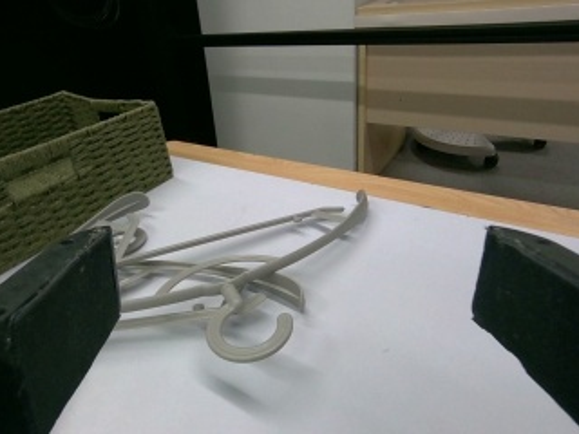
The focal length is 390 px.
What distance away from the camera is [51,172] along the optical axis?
45.0 cm

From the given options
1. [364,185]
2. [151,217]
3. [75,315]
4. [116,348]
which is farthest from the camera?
[364,185]

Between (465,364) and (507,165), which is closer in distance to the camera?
(465,364)

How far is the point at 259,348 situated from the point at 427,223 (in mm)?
261

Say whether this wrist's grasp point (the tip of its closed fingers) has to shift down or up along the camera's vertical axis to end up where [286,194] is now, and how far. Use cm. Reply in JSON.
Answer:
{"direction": "up", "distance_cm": 3.7}

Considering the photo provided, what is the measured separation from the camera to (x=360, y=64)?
1.474 meters

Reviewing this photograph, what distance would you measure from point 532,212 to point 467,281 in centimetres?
18.2

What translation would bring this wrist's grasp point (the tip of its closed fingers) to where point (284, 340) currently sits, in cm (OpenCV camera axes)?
(-0.4, 8.1, 16.5)

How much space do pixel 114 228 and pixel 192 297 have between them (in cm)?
19.5

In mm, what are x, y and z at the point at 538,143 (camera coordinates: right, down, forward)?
(1203, -356, 1995)

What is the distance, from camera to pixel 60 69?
45.94 inches

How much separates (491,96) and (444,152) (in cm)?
67.4

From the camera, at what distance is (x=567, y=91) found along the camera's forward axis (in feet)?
4.032

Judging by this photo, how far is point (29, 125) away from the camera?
0.634 meters

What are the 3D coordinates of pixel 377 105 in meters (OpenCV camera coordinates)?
(0.335, -0.428, 1.543)

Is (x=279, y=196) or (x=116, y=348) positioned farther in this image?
(x=279, y=196)

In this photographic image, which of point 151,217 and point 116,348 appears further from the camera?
point 151,217

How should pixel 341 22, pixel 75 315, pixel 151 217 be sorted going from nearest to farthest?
pixel 75 315, pixel 151 217, pixel 341 22

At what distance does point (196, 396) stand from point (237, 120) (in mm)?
1653

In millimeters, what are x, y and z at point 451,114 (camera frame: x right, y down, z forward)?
(567, -360, 1428)

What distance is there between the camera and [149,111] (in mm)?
549

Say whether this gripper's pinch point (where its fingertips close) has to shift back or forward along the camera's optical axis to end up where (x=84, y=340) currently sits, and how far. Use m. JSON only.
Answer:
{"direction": "back", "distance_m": 0.040}

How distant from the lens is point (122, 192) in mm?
538

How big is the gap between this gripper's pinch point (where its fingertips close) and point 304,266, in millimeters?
293

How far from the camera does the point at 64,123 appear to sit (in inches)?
27.02

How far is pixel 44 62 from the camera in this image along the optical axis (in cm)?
112.0

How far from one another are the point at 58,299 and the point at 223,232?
0.386 meters
